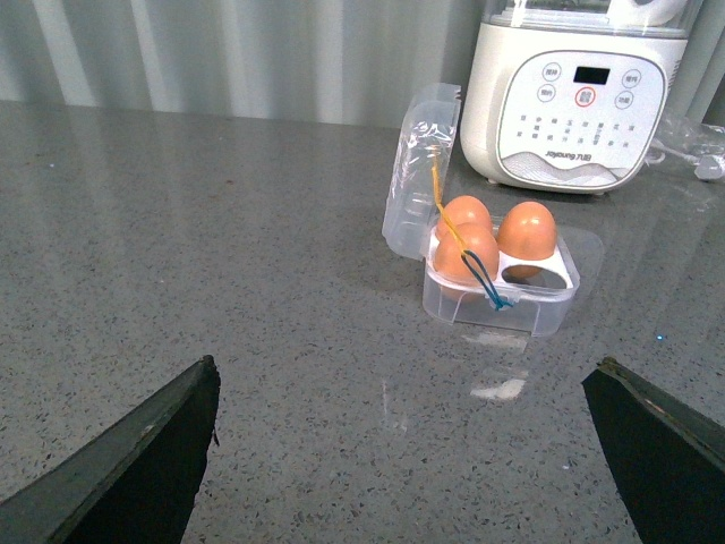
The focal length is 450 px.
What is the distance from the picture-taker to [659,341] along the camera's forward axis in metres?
0.304

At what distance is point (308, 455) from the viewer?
216mm

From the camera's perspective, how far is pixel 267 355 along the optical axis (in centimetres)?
27.2

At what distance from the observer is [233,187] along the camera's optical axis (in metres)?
0.496

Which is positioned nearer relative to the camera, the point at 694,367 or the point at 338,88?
the point at 694,367

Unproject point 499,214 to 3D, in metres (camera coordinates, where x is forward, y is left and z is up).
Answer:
(0.470, -0.142, 0.067)

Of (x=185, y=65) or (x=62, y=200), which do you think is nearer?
(x=62, y=200)

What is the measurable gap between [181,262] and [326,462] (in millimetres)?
216

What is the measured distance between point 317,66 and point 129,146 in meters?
0.309

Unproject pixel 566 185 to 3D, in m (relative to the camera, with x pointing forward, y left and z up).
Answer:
(0.487, -0.222, 0.102)

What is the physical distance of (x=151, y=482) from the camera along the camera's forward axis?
0.073 metres

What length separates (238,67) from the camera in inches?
28.40

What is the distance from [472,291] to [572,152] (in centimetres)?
27.0

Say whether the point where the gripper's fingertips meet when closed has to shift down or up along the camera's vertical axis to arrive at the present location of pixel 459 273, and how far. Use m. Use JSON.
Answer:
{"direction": "up", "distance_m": 0.025}

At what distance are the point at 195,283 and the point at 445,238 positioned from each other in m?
0.184

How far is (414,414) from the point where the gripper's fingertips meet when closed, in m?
0.148

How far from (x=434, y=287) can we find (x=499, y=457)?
11.7cm

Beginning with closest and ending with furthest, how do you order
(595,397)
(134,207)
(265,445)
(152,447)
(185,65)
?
(152,447) → (595,397) → (265,445) → (134,207) → (185,65)

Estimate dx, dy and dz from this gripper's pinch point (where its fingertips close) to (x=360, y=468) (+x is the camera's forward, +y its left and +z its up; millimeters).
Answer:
(110, 9, -67)

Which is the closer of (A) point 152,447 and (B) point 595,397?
(A) point 152,447

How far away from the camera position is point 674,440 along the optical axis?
7.6 centimetres

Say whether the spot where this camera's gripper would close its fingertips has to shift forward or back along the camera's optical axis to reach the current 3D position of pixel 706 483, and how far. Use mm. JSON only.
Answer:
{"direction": "back", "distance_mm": 31}

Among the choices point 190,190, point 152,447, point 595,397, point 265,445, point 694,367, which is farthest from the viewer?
point 190,190

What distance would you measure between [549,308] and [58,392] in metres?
0.291

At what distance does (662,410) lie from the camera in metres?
0.080

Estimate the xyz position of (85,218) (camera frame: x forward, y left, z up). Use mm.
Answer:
(416, 257, 57)

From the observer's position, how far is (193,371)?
92mm
